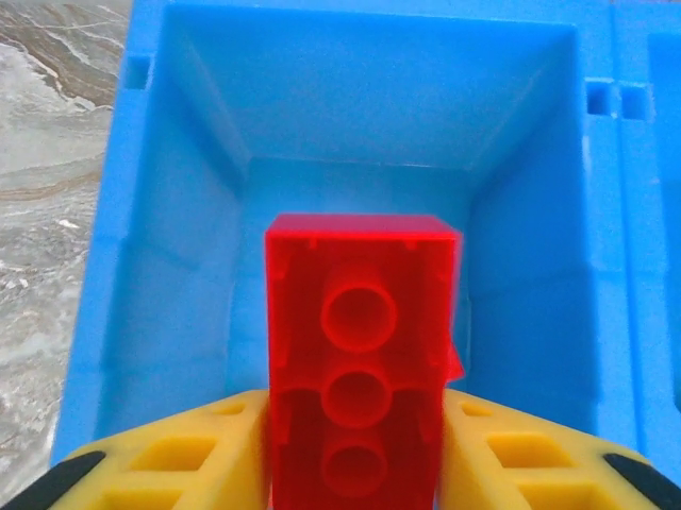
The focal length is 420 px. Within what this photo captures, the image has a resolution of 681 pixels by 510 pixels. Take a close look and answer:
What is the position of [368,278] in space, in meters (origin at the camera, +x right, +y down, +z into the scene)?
(0.004, 0.004, 0.070)

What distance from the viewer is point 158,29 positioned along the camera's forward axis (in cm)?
13.0

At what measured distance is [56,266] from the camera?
22.8 cm

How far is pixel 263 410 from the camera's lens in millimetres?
79

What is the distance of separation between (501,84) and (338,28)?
6.5 cm

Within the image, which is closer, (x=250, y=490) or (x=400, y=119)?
(x=250, y=490)

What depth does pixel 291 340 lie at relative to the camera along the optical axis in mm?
75

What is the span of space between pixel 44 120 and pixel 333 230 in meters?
0.259

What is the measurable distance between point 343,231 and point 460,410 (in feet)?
0.132

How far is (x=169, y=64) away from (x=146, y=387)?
0.105 meters

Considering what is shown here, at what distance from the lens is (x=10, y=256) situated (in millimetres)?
229

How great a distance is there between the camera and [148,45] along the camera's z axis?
12.9cm

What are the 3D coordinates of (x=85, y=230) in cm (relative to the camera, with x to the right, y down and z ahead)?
(-14.6, -1.4, 23.2)

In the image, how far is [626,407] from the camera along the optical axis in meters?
0.108

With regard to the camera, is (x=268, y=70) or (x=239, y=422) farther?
(x=268, y=70)

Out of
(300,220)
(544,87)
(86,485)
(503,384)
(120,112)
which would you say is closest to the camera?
(86,485)

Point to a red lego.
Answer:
[362, 362]

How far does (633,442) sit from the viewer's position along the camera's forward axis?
0.106 meters
